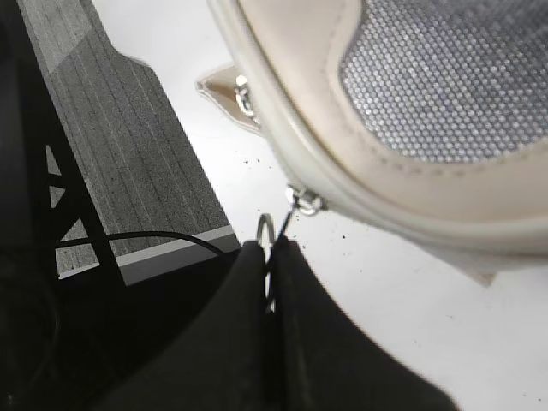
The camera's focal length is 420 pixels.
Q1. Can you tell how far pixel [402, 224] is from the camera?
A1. 8.3cm.

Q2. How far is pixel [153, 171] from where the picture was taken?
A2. 120.9cm.

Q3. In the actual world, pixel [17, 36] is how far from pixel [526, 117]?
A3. 44.0cm.

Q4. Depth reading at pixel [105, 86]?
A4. 138.1cm.

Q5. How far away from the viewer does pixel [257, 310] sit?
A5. 8.4cm.

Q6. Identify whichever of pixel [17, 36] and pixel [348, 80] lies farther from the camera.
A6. Pixel [17, 36].

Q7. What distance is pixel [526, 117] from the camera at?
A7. 7.5cm.

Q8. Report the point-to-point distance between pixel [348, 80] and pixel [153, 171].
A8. 117.5cm.

